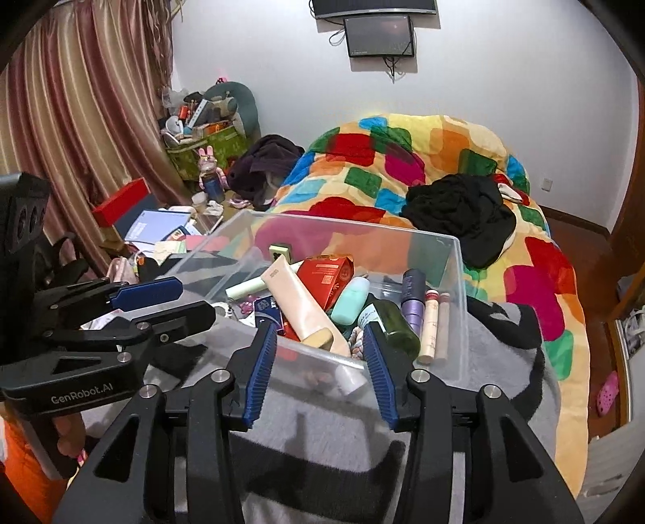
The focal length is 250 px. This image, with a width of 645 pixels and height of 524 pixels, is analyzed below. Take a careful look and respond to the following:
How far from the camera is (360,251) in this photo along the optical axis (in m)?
0.275

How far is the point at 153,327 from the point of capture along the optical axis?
109mm

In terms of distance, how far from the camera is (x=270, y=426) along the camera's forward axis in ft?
0.550

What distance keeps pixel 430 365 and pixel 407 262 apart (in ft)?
0.382

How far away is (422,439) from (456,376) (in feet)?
0.299

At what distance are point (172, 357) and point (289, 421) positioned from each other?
144mm

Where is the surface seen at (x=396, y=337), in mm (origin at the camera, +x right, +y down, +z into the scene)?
(57, 50, 166)

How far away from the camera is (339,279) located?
0.837 ft

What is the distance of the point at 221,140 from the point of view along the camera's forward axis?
146.0 cm

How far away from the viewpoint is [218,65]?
1351mm

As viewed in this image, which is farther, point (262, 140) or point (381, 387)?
point (262, 140)

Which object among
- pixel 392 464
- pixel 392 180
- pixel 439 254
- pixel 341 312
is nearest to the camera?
pixel 392 464

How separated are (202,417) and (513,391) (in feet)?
0.799

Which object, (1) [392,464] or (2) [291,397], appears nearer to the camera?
(1) [392,464]

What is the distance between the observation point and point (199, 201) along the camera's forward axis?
1007 mm

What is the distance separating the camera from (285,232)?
0.300 m

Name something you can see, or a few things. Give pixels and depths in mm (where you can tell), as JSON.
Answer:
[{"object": "tan eraser", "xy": [320, 338]}, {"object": "clear plastic bin", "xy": [354, 225]}, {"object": "peach tube", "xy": [298, 306], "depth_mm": 218}, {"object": "curtain", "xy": [80, 121]}, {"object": "blue Max box", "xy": [268, 308], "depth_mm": 239}]

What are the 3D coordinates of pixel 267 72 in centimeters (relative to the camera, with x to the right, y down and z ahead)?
(-34.6, -138.7, 134.6)
